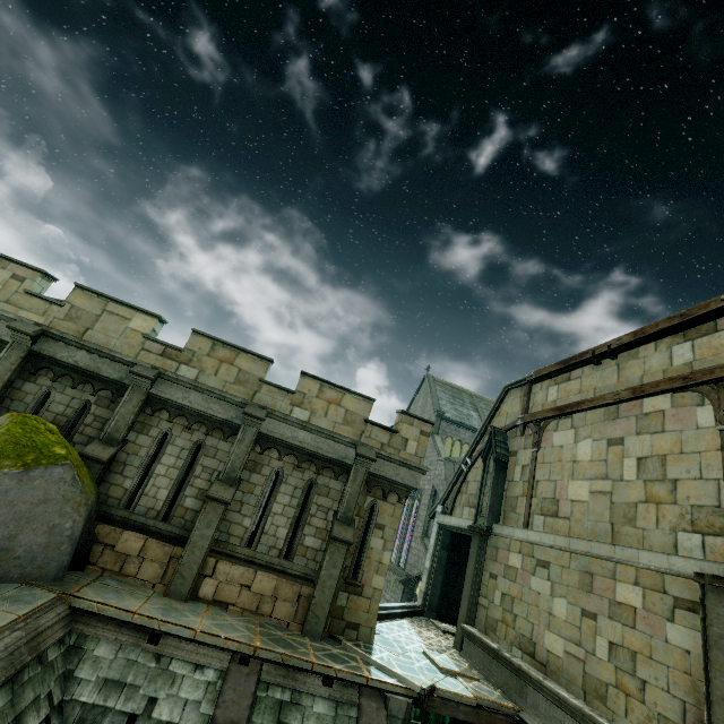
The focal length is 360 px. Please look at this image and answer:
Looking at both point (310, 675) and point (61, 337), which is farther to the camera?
point (61, 337)

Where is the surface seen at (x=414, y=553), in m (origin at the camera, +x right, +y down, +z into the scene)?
(4.20, 15.31, 28.91)

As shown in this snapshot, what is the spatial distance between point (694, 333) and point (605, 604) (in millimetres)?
6951

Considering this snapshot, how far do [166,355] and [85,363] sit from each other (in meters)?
2.02

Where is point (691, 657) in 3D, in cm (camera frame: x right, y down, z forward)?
(598, 537, 657)

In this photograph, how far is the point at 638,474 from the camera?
29.9ft

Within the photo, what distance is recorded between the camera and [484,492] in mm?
14250

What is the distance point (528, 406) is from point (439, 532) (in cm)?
740

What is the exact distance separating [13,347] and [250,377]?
612 cm

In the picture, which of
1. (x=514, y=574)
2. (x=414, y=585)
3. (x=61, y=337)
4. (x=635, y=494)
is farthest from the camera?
(x=414, y=585)

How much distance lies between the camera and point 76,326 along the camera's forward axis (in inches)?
405

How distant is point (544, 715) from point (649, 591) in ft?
12.9

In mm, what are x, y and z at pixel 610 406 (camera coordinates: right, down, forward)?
(7342, 1321, 10703)

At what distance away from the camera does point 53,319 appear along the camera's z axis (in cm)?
1020

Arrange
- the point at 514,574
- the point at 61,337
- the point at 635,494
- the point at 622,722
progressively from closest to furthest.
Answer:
the point at 622,722, the point at 635,494, the point at 61,337, the point at 514,574

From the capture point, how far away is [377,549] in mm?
10727

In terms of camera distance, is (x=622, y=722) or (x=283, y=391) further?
(x=283, y=391)

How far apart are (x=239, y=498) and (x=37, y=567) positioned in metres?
4.23

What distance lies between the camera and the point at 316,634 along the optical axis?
9227mm

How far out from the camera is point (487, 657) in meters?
10.7

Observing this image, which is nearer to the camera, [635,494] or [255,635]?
[255,635]

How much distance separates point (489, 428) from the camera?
16.5 m

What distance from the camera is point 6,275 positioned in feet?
33.6
